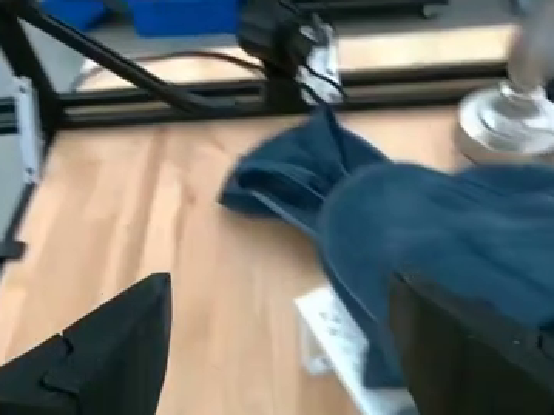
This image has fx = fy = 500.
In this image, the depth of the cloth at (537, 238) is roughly 295 millimetres.
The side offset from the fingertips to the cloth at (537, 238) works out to 175 millimetres right.
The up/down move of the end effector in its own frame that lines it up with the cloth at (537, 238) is 66 millimetres down.
